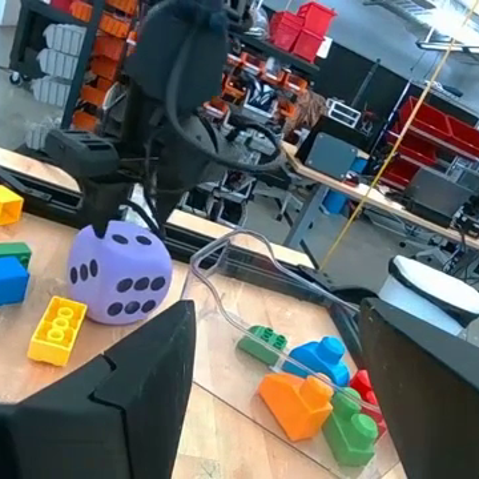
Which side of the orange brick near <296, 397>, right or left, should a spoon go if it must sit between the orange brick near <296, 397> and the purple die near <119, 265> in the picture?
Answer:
left
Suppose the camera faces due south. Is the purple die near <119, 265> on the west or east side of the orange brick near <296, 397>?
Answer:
east
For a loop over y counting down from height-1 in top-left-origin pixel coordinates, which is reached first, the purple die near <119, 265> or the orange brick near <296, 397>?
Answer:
the orange brick
